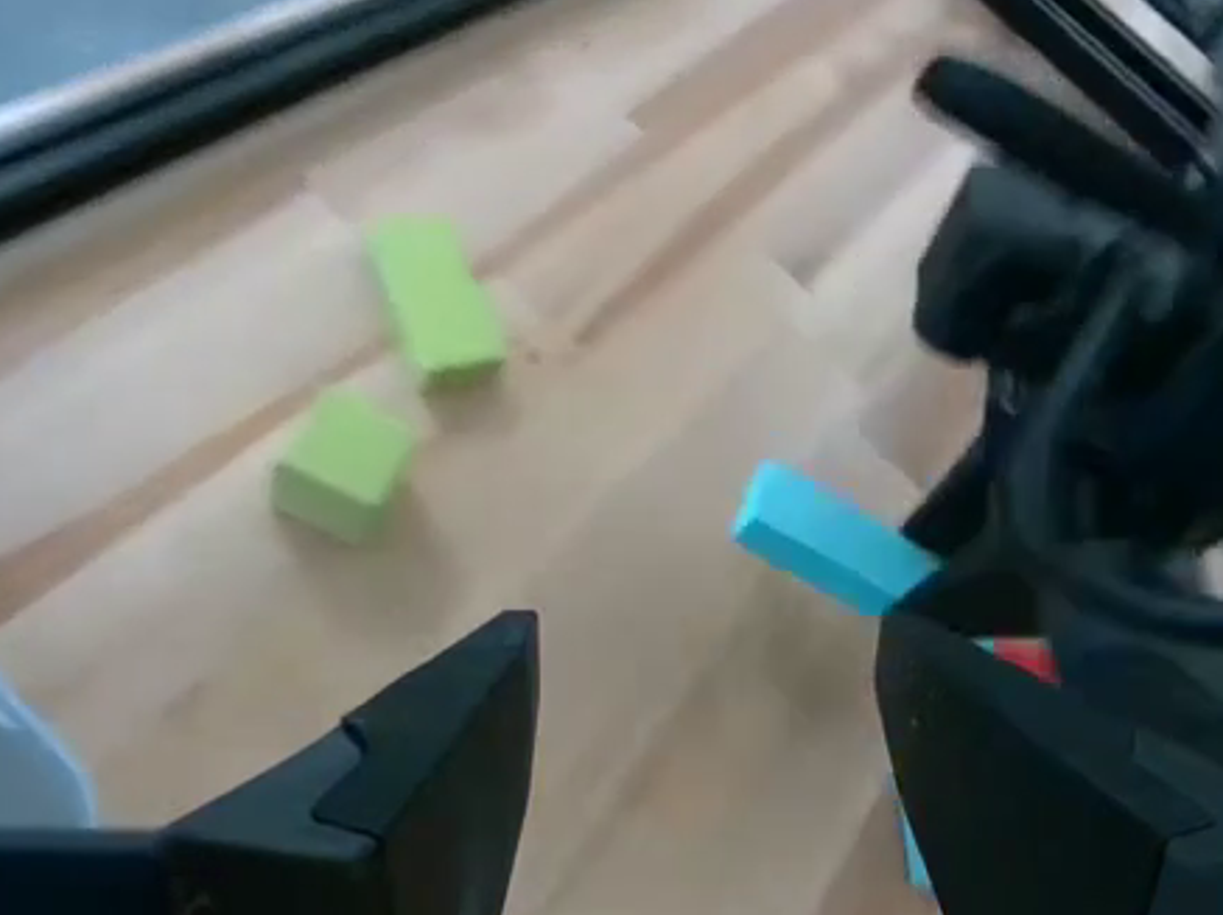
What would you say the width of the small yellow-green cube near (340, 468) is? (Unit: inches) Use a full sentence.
In reality, the small yellow-green cube near (340, 468) is 1.2in wide.
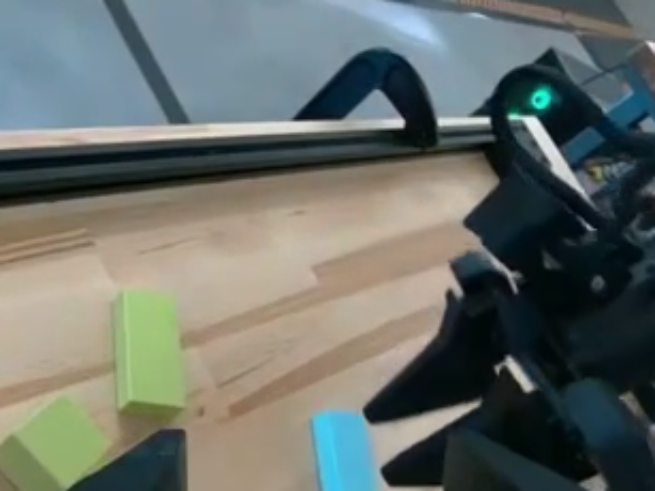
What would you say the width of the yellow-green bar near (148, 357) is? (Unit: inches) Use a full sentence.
In reality, the yellow-green bar near (148, 357) is 1.2in wide.
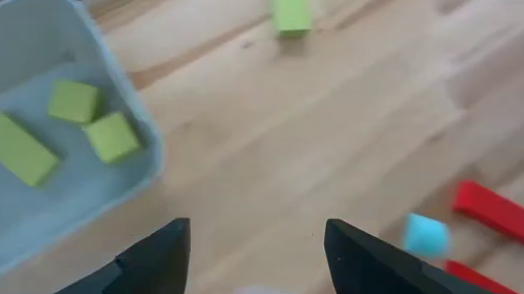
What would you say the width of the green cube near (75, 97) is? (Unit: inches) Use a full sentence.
In reality, the green cube near (75, 97) is 1.3in wide.
